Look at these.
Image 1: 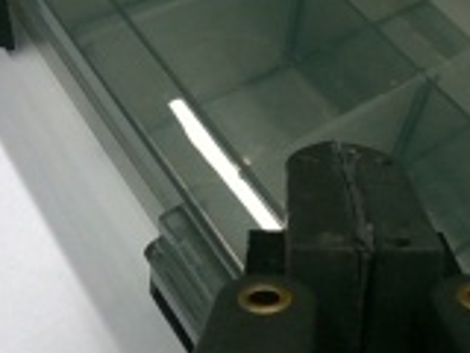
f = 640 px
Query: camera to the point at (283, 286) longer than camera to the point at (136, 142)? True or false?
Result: false
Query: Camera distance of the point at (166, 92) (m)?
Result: 0.134
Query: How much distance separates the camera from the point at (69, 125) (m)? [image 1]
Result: 0.184
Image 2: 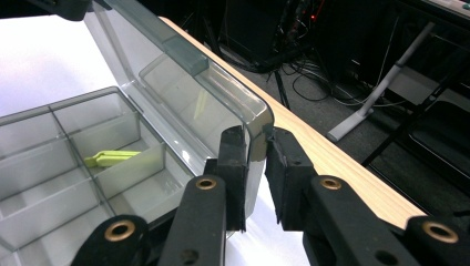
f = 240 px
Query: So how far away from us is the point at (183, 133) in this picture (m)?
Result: 0.230
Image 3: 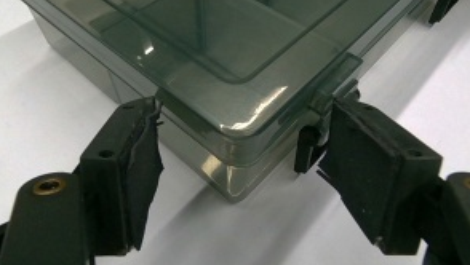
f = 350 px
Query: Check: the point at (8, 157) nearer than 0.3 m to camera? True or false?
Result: true
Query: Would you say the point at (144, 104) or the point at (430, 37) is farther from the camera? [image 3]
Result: point at (430, 37)
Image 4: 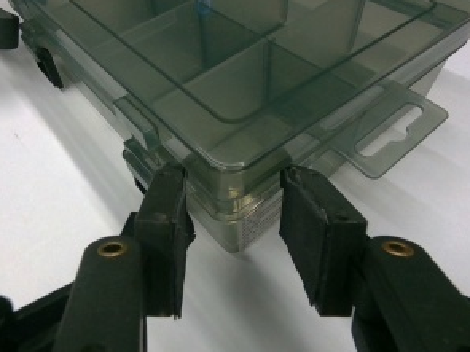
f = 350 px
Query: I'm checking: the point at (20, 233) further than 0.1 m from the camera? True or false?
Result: true
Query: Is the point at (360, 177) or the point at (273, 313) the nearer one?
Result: point at (273, 313)
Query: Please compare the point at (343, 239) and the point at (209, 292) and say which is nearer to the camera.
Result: point at (343, 239)
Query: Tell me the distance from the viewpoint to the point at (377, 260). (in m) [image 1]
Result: 0.075
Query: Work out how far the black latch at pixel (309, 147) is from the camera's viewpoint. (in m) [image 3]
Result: 0.112
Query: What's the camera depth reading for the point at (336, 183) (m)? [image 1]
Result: 0.092
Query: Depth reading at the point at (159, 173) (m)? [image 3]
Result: 0.100
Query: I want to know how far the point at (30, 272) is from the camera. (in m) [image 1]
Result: 0.159
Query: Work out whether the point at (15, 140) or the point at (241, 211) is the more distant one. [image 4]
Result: point at (15, 140)
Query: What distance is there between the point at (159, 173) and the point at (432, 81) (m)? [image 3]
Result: 0.132
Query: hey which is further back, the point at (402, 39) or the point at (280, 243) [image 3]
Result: point at (402, 39)
